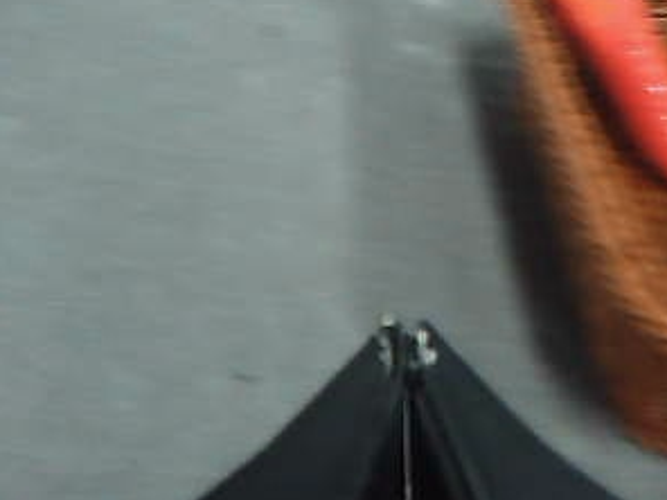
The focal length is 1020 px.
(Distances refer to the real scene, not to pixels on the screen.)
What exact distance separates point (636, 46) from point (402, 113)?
0.108m

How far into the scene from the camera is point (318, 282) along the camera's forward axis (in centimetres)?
34.9

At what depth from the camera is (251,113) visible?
428 millimetres

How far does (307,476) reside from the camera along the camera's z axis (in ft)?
0.305

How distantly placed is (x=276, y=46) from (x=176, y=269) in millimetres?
180

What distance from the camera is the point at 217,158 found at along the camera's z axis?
1.297 feet

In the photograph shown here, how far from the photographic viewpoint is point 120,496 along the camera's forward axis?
266mm

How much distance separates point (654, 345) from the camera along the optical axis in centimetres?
27.7

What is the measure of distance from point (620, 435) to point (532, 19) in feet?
0.631

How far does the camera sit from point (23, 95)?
0.401 metres

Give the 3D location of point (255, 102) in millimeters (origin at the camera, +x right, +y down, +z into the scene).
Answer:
(-33, -63, 438)

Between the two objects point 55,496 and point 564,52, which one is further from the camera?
point 564,52

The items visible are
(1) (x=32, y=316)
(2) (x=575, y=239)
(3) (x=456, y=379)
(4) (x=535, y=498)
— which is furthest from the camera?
(2) (x=575, y=239)

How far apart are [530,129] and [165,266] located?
208mm

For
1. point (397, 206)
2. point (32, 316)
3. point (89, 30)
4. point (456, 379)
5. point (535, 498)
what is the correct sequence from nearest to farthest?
point (535, 498) → point (456, 379) → point (32, 316) → point (397, 206) → point (89, 30)

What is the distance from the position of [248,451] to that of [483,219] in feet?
0.515

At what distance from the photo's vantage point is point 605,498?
0.290 ft

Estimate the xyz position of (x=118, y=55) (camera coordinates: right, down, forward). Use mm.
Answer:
(-93, -84, 444)

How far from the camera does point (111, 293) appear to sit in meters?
0.323

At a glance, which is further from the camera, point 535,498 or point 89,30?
point 89,30

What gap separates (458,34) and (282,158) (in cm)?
18.6

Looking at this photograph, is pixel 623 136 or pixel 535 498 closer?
pixel 535 498

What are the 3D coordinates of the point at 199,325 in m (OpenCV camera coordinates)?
(-0.041, 0.023, 0.320)
